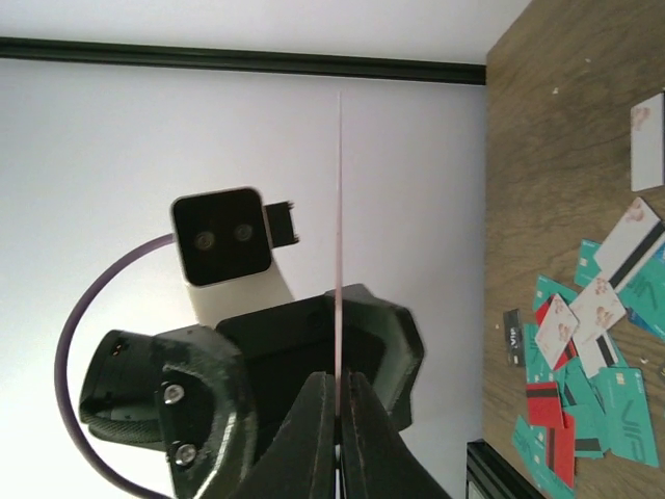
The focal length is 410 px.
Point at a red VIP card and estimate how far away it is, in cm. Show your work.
Position in the image: (543, 402)
Endpoints: (543, 382), (546, 427)
Size in pixels = sqrt((546 - 543)**2 + (427 - 382)**2) = 45 px
Physical size ~ 5.7 cm
Depth = focal length * physical size / size in pixels = 410 * 5.7 / 45 = 51.9 cm
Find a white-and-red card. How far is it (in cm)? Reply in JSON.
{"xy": [557, 327], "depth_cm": 51.2}
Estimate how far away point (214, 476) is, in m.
0.13
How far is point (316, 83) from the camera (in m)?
0.80
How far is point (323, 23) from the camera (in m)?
0.68
